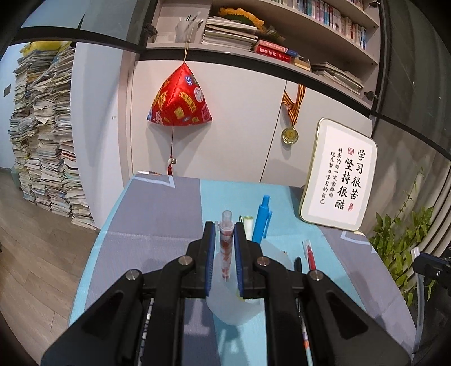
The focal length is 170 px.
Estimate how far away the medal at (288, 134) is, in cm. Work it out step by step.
Actual size ≈ 6.4 cm
Opposite edges: (284, 128), (294, 143)
Size in the image = √((294 - 284)² + (143 - 128)²) = 18 px
Depth = focal length × actual size / size in the image = 170 × 6.4 / 18 = 60.4 cm
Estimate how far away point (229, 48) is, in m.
0.443
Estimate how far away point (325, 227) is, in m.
0.345
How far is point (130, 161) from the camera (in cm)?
59.1
